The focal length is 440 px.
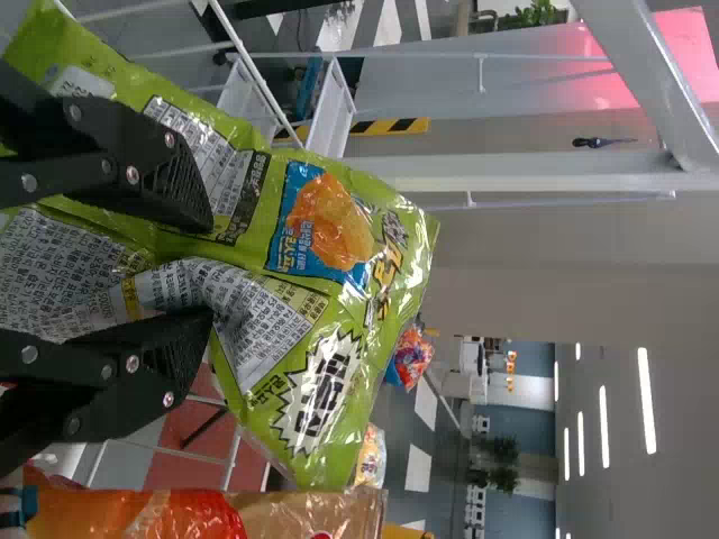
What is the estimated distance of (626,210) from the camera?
4.604 feet

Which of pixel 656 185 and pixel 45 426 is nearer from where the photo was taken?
pixel 45 426

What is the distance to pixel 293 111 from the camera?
224.3 cm

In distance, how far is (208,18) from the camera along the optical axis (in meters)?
1.749

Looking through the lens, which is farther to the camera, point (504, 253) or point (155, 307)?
point (504, 253)

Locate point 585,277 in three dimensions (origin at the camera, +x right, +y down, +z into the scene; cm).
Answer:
(73.7, 3.7, 146.8)

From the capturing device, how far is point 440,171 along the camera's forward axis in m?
0.246

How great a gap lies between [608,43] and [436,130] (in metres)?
1.740

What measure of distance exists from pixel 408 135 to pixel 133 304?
1.790 metres

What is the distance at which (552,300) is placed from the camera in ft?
5.394

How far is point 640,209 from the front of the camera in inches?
54.78

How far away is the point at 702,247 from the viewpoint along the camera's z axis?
4.278 feet

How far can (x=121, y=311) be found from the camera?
175 millimetres

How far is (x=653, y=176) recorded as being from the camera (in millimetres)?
208

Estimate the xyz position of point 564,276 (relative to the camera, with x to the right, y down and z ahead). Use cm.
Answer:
(67.3, 3.3, 148.6)

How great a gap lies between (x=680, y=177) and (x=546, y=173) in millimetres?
60

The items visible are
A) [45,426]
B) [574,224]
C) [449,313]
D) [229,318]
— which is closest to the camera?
[45,426]

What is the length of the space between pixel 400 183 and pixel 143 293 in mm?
146

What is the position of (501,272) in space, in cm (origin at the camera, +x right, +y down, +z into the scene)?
(47.5, 1.9, 153.6)

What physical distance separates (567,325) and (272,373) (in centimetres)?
186.4

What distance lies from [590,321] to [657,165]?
173.7cm

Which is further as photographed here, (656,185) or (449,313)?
(449,313)

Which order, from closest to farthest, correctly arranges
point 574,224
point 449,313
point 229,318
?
point 229,318 → point 574,224 → point 449,313
